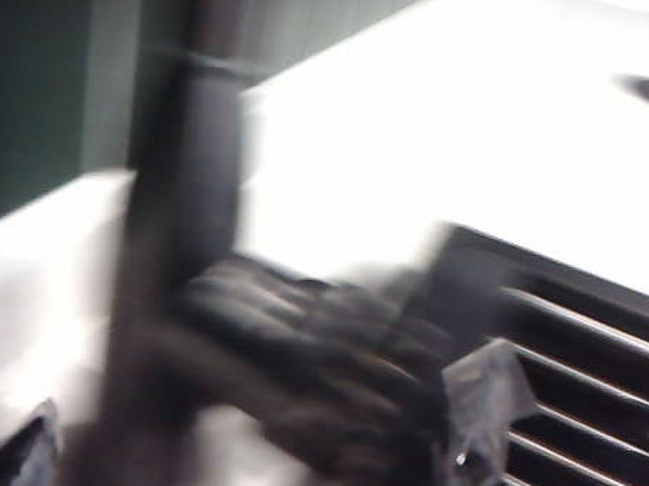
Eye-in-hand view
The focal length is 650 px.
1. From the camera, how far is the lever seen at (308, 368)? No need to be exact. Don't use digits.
Six inches
